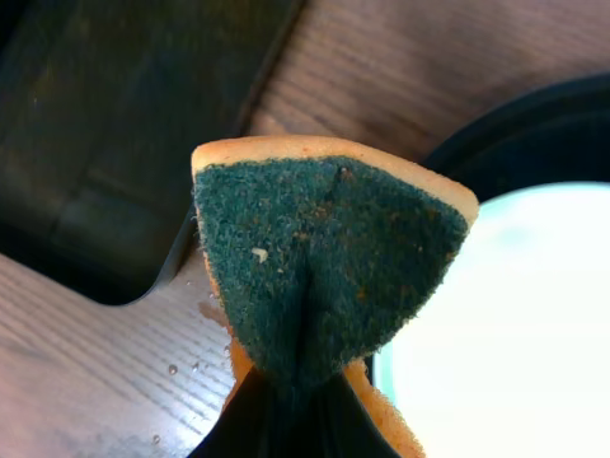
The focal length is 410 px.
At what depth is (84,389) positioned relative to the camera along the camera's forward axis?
24.1cm

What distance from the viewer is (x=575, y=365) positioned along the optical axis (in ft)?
0.726

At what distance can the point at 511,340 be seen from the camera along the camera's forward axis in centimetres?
22.4

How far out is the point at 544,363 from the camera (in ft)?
0.728

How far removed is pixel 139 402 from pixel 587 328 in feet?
0.833

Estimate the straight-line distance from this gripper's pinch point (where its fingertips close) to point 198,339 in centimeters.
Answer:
16.1

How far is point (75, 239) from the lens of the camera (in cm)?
25.0

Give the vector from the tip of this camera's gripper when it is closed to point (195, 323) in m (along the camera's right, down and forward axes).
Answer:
(-0.062, 0.022, 0.148)

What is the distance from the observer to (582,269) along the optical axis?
0.728 ft

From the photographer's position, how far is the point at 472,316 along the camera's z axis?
0.738 ft

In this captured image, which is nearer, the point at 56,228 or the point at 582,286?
the point at 582,286

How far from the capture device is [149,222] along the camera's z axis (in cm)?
24.9

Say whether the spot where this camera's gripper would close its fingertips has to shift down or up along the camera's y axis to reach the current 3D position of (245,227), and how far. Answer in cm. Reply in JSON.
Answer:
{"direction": "up", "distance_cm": 3.4}

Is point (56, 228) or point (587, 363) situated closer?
point (587, 363)

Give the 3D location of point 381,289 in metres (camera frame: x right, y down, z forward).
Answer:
(0.013, 0.010, 0.071)

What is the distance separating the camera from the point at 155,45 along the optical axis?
0.263 metres

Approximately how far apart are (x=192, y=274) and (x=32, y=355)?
111 mm

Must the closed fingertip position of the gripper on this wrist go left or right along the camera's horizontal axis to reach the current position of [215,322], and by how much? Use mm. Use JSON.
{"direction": "left", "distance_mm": 50}

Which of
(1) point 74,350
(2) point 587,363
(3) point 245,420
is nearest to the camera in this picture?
(3) point 245,420

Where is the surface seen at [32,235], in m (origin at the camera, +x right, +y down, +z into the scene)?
(-0.170, 0.004, 0.251)

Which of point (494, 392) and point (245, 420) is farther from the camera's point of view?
point (494, 392)

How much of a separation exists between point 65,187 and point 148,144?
0.059 meters

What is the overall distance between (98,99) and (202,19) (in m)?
0.085

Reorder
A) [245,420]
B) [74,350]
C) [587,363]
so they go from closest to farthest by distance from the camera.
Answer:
[245,420], [587,363], [74,350]

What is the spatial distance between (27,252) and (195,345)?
12.0cm

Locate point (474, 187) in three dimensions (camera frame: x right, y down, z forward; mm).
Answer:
(98, -24, 241)

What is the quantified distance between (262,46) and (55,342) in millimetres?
224
